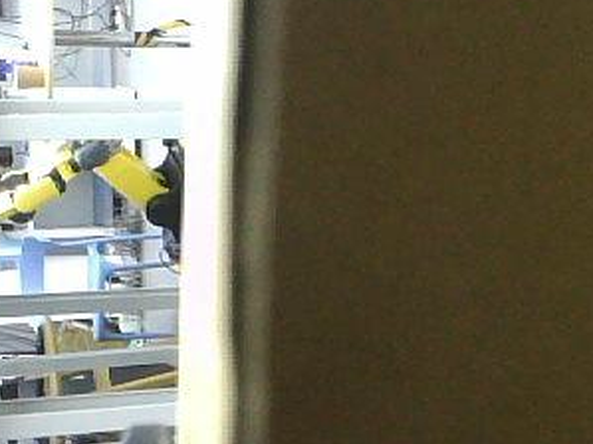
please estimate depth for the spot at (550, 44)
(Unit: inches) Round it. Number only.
4
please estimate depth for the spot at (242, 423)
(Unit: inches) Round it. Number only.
4
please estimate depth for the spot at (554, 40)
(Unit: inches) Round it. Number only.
4
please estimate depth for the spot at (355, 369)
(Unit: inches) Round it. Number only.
4
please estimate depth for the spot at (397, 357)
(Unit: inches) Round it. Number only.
4
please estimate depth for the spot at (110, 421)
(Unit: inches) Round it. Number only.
77
